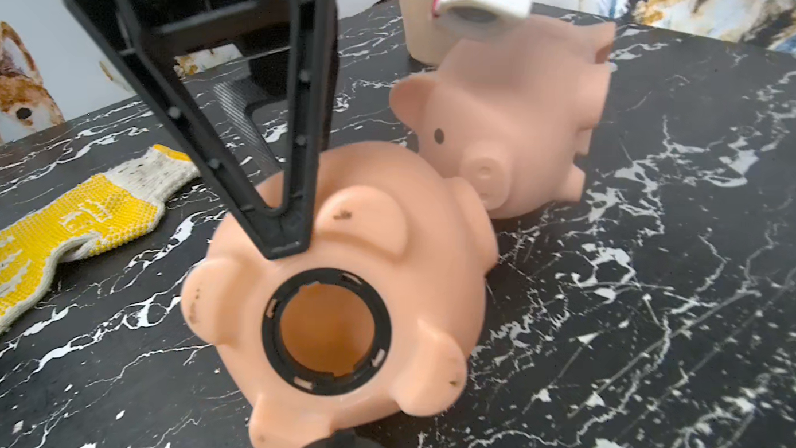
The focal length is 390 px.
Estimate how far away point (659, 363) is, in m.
0.182
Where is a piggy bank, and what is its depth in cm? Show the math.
Location: (505, 113)
Endpoints: (390, 104), (595, 125)
Span in the image = sqrt((595 - 390)**2 + (125 - 104)**2) = 206 px
True span ~ 11.1 cm
Depth = focal length * true span / span in the image = 390 * 11.1 / 206 = 21.0 cm
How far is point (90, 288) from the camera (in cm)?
27.1
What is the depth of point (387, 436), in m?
0.177
